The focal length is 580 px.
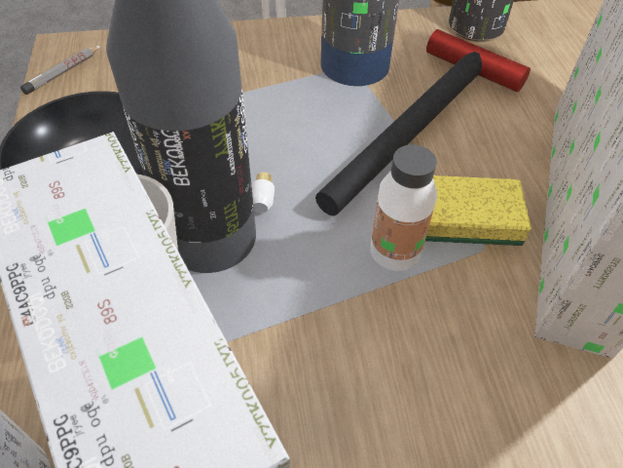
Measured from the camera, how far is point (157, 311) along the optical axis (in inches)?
8.04

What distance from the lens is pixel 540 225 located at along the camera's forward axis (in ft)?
1.64

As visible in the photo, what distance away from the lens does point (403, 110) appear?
0.59 metres

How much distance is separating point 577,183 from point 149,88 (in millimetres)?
305

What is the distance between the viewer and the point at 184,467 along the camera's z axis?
0.17 meters

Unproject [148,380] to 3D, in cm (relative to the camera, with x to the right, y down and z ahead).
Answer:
(-5.3, 4.8, 18.8)

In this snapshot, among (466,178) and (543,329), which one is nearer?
(543,329)

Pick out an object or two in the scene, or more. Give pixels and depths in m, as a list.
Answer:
- hammer (421, 113): 0.550 m
- sponge (479, 212): 0.475 m

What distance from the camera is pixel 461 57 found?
0.62 metres

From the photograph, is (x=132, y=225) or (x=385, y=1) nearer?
(x=132, y=225)

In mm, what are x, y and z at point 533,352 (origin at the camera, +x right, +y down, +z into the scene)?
(163, 87, 424)

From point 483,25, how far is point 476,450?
1.539 feet

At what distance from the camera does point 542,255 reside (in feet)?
1.55

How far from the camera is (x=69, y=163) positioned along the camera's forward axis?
249 mm

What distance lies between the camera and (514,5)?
717 mm

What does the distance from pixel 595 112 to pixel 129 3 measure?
32.9 cm

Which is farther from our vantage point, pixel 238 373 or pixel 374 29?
pixel 374 29

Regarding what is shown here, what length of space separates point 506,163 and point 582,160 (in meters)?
0.12
